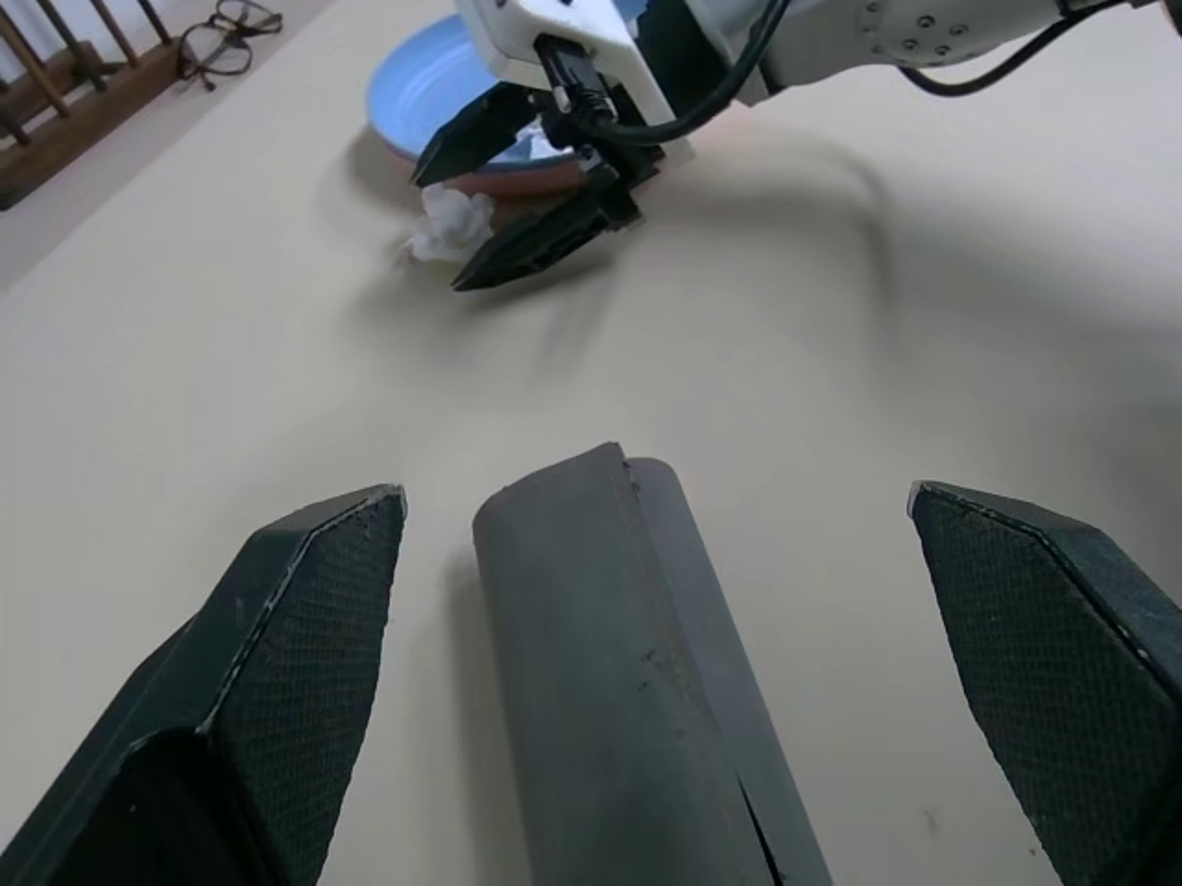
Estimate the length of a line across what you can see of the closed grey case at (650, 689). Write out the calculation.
Physical span ~ 6.1 cm
Edges: (512, 742), (745, 653)
Span in pixels = sqrt((745 - 512)**2 + (742 - 653)**2) = 249 px
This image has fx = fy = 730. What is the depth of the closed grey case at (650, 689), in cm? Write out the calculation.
Distance = focal length * physical span / span in pixels = 730 * 6.1 / 249 = 17.9 cm
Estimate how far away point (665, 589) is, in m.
0.180
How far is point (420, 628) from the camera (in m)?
0.217
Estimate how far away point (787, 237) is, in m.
0.309
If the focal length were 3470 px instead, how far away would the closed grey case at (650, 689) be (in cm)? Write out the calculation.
Distance = focal length * physical span / span in pixels = 3470 * 6.1 / 249 = 85.0 cm
